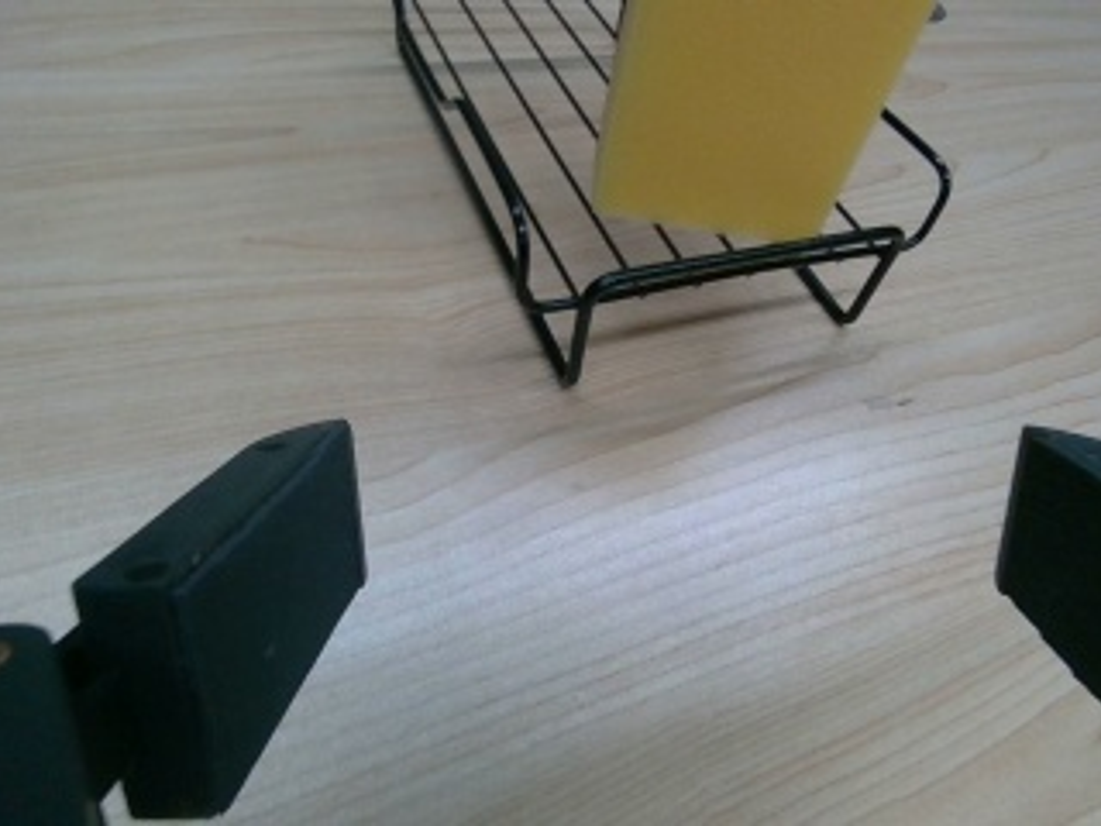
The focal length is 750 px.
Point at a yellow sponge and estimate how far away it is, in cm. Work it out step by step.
Position in the image: (748, 77)
Endpoints: (615, 84), (873, 124)
Size in pixels = √((873 − 615)² + (124 − 84)²) = 261 px
True size ≈ 6.8 cm
Depth = focal length × true size ÷ size in pixels = 750 × 6.8 ÷ 261 = 19.5 cm
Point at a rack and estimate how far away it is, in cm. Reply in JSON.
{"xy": [507, 60], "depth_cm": 32.7}
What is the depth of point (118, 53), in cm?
28.1
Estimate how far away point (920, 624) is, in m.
0.199
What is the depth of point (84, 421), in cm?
18.8
